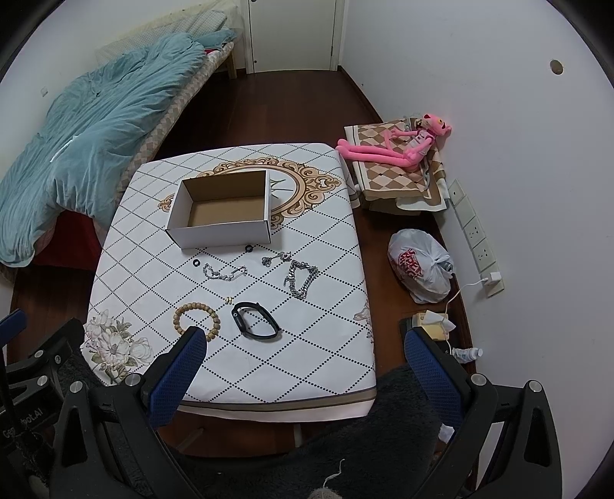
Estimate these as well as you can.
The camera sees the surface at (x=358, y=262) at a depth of 41 centimetres.
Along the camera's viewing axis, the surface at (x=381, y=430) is 27 centimetres out.
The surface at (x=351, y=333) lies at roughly 35 centimetres from the camera.
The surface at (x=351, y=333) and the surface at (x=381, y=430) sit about 17 centimetres from each other.
